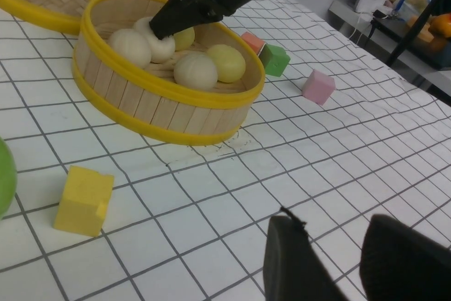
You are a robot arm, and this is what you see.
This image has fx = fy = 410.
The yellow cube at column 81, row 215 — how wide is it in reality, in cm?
3.4 cm
